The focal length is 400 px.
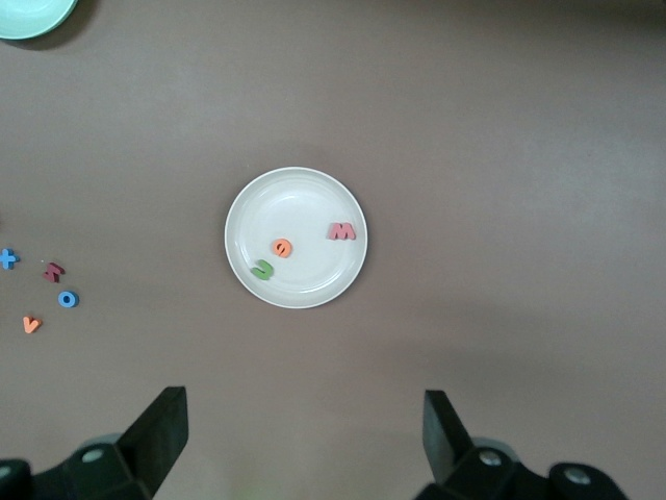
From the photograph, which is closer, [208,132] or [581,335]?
[208,132]

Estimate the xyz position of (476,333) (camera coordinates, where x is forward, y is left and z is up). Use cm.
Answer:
(60.4, -21.1, -12.3)

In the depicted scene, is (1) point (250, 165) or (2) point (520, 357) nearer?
(1) point (250, 165)

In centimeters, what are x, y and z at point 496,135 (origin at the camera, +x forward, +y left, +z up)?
(55.8, -22.5, 16.1)

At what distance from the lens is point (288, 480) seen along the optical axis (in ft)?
2.132

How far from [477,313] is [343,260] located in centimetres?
21.4

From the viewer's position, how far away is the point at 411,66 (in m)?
0.546

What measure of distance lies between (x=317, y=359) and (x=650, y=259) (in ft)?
1.679

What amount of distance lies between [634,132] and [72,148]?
793 millimetres

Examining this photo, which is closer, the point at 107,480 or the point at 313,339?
the point at 107,480

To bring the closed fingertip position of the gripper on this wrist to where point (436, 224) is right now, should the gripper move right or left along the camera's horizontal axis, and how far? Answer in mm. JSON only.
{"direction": "right", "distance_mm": 156}

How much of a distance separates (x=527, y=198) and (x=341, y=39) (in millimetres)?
340

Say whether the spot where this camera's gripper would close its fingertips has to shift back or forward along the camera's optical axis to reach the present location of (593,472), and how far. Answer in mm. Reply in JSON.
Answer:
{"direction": "back", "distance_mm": 68}

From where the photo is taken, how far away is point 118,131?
567 millimetres

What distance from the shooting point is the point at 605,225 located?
57.5 centimetres

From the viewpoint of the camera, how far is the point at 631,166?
562 mm

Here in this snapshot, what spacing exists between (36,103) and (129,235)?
0.222 meters

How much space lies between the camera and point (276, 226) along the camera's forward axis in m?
0.577

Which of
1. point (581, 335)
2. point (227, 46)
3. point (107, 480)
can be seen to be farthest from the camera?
point (581, 335)

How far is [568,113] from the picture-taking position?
1.811 ft

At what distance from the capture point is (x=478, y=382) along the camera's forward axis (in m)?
0.616

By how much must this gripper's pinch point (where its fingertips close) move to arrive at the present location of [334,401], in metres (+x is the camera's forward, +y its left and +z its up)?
(0.462, -0.009, -0.173)

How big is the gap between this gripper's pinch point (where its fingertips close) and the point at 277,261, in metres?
0.431

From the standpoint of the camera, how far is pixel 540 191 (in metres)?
0.569

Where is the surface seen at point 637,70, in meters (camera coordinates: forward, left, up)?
(0.542, -0.410, 0.246)

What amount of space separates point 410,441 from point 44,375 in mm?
587

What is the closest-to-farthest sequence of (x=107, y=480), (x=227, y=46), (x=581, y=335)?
(x=107, y=480)
(x=227, y=46)
(x=581, y=335)
